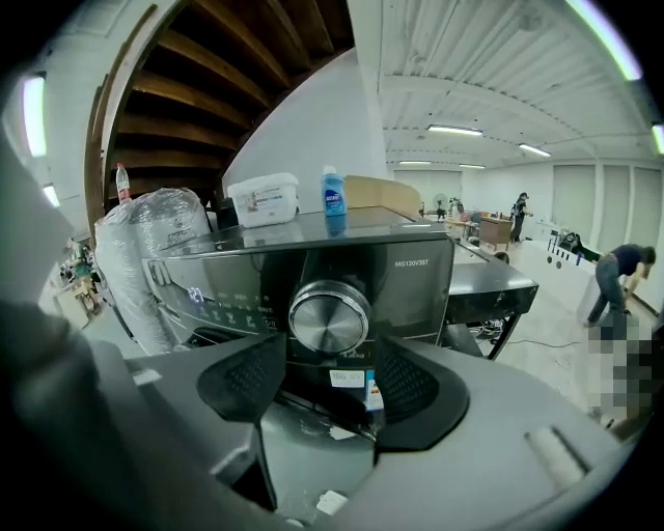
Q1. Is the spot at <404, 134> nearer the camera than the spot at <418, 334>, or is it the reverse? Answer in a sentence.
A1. The spot at <418, 334> is closer.

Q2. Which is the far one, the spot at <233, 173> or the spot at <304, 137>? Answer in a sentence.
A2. The spot at <233, 173> is further away.

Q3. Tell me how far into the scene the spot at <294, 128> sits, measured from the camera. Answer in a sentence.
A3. The depth is 1.25 m.

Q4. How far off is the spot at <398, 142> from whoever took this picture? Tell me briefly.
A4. About 3.66 m.

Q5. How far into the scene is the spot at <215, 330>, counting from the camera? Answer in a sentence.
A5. The spot at <215, 330> sits about 0.17 m away.

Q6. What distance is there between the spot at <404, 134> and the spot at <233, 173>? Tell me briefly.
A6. About 4.01 m, straight-line.

